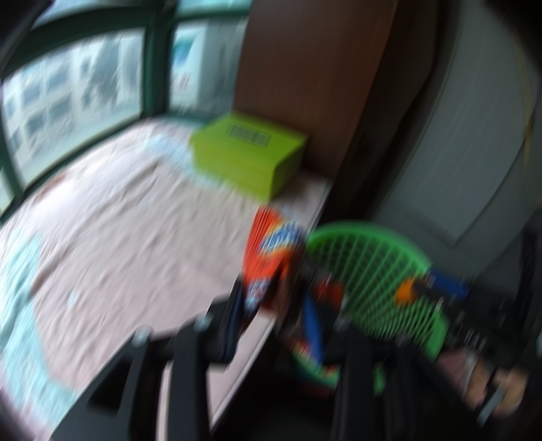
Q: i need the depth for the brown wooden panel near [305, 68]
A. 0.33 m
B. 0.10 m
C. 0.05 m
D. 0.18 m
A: A
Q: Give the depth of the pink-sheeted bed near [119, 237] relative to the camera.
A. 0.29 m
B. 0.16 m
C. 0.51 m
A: A
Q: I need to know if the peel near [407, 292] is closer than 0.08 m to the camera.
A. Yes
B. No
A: B
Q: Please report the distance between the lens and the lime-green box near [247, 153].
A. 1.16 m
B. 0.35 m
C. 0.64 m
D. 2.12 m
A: B
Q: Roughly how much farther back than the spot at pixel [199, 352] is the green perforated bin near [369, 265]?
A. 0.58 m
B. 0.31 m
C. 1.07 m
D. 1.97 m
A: B
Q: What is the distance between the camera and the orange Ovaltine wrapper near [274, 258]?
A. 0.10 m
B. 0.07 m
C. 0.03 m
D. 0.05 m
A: A
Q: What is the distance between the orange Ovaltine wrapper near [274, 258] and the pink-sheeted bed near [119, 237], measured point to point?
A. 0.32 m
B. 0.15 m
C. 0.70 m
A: A
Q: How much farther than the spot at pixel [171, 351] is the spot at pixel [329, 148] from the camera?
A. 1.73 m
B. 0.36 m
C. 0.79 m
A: B
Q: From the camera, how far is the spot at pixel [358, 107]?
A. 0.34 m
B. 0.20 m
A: A
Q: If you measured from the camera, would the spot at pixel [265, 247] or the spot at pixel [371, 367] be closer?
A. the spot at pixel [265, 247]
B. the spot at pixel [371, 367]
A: B
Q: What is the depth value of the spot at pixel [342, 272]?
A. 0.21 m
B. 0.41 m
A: B
